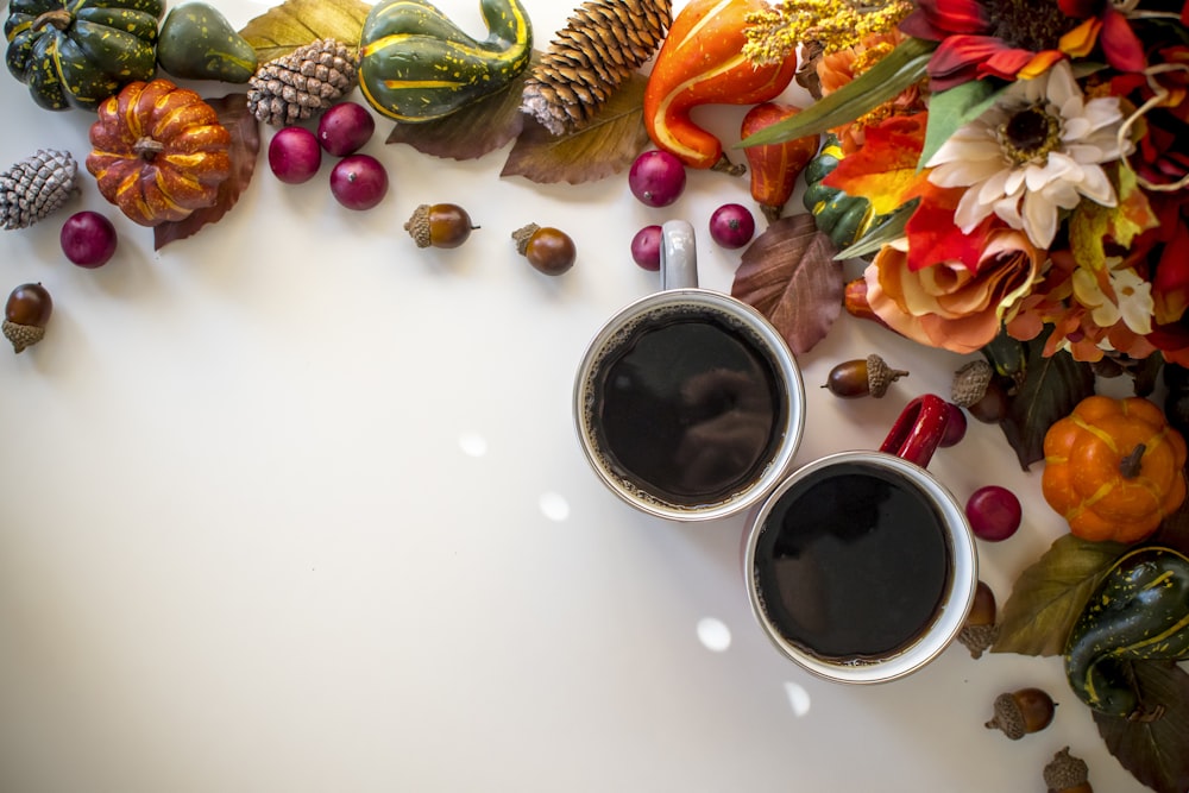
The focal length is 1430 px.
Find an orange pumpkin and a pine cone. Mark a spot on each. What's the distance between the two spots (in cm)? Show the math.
Orange pumpkin: at (158, 152), depth ~ 60.8 cm
Pine cone: at (302, 82), depth ~ 61.3 cm
Offset in the image plane ~ 6.8 cm
Depth offset = 61.3 - 60.8 = 0.5 cm
Total distance = sqrt(offset in the image plane**2 + depth offset**2) = sqrt(6.8**2 + 0.5**2) = 6.8 cm
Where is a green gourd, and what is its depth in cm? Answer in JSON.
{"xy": [834, 200], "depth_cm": 59.7}
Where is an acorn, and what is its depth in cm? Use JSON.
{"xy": [862, 378], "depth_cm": 60.4}
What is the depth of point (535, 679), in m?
0.619
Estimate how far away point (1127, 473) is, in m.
0.585
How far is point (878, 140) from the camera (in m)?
0.476
